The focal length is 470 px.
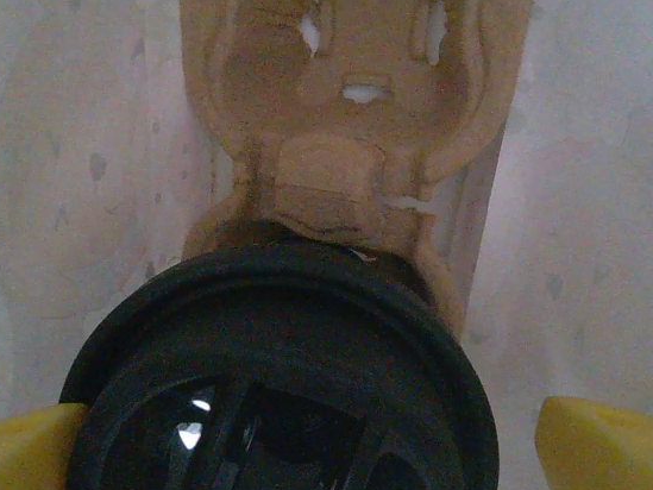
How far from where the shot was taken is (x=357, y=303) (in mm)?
99

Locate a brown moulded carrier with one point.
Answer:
[357,117]

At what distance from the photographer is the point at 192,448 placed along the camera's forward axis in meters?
0.088

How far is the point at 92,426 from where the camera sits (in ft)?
0.276

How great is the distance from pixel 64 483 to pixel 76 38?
5.83 inches

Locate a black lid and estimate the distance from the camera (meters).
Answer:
(286, 401), 0.086 meters

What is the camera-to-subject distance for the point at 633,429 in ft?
0.248

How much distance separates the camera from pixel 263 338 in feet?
0.286

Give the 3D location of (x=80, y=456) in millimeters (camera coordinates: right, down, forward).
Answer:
(-46, 39, 84)

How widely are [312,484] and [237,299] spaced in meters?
0.039

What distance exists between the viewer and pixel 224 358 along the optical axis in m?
0.083

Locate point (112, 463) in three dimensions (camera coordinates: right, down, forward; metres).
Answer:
(-0.041, 0.041, 0.086)

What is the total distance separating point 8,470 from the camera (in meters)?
0.067

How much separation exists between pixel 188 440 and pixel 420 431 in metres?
0.044

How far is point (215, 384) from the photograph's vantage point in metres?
0.086
